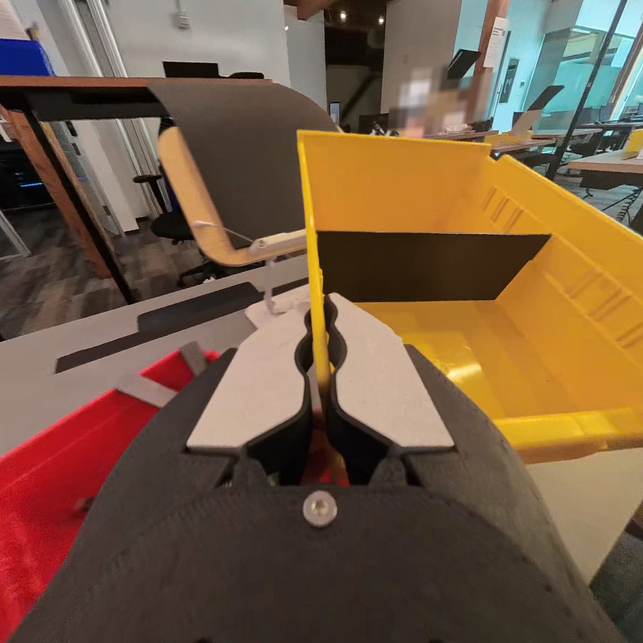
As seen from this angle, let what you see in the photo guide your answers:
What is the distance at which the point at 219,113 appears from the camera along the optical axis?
45.1 centimetres

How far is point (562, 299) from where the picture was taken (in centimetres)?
21.1

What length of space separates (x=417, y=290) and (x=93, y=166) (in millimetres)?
4068

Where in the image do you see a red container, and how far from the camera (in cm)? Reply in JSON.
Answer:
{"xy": [69, 452], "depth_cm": 26.4}

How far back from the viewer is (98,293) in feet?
7.134

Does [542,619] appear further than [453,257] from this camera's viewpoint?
No

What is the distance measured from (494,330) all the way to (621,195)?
18.284 ft

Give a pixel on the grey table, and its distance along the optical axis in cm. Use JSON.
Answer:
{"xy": [52, 348], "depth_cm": 51.0}

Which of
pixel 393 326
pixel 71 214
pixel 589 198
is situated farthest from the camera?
pixel 589 198

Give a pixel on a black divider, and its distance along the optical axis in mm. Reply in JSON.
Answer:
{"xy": [417, 264], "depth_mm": 227}

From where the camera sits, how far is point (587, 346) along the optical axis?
0.193 m

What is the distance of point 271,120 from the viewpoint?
482 mm

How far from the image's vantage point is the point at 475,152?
0.947 feet

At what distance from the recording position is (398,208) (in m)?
0.322

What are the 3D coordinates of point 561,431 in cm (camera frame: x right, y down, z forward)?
(11.6, 5.4, 13.1)

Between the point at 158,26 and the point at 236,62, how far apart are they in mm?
901

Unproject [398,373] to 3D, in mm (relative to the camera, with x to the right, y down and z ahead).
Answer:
(23, 16, 83)

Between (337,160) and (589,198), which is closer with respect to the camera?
(337,160)

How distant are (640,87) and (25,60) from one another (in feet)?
26.163

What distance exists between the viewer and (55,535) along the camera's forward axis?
0.249m

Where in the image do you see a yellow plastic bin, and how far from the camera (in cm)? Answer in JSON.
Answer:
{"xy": [452, 195], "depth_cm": 31.7}
